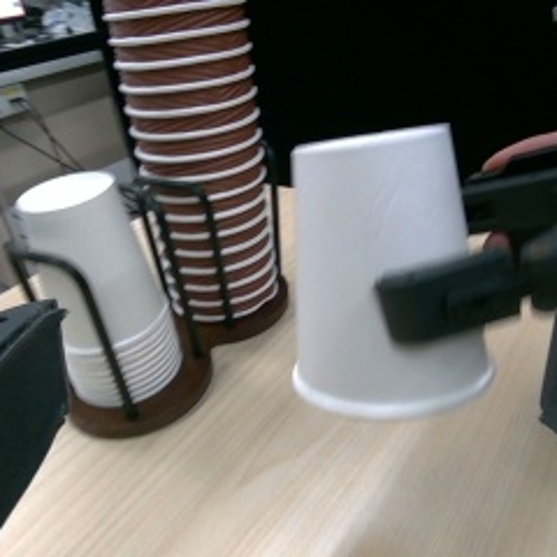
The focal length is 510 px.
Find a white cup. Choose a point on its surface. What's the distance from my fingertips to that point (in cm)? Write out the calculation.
Where the fingertips would meet: pixel (307, 312), depth ≈ 11.4 cm
White cup: pixel (379, 203), depth ≈ 15.6 cm
Forward = object depth - fingertip depth = 15.6 - 11.4 = 4.2 cm
Right of the fingertips ≈ 2.6 cm
Down from the fingertips ≈ -3.1 cm
Total distance = √(forward² + right² + down²) = √(4.2² + 2.6² + (-3.1)²) = 5.8 cm
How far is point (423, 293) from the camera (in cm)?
14.6
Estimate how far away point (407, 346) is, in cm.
16.0
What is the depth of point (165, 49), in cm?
28.7
